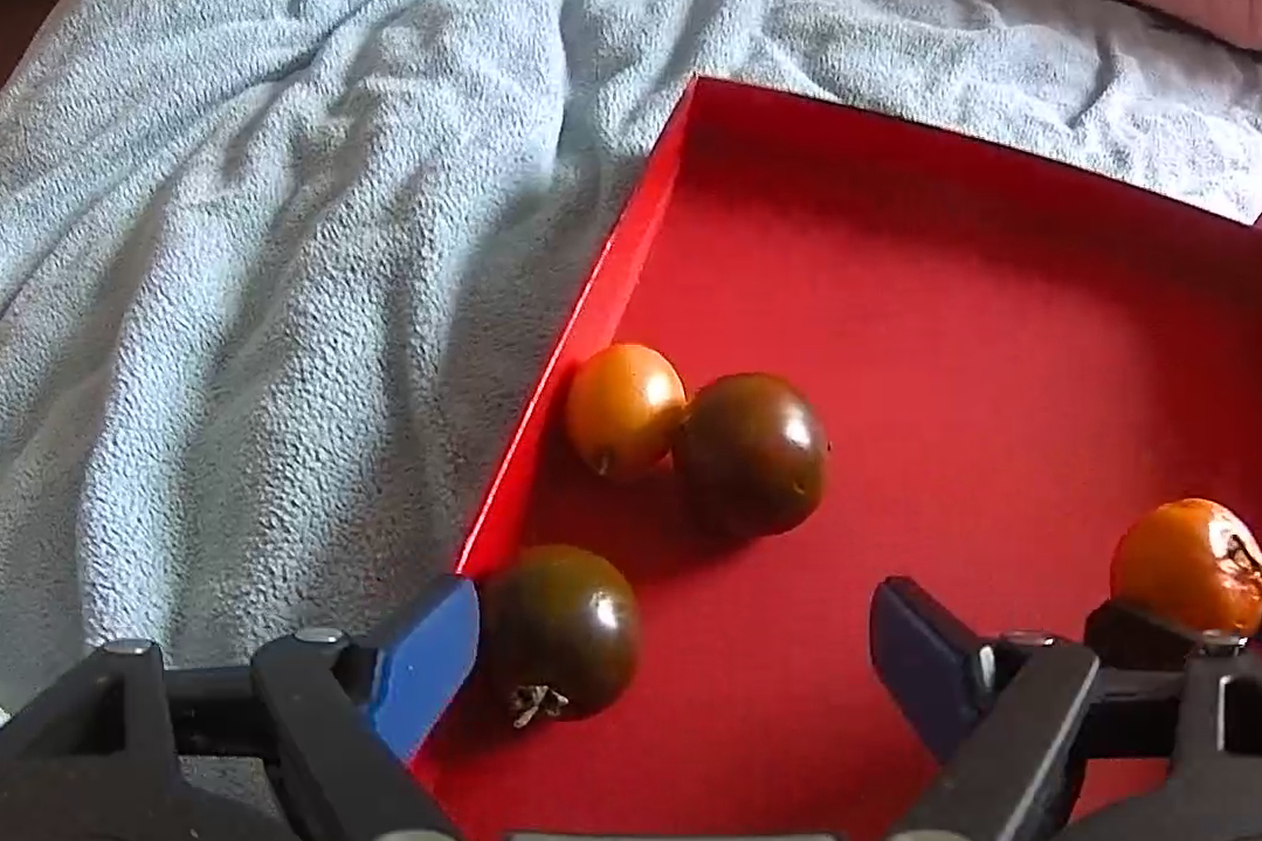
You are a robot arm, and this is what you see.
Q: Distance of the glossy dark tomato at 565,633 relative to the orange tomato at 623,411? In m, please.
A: 0.063 meters
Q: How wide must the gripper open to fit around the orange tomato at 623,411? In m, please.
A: 0.029 meters
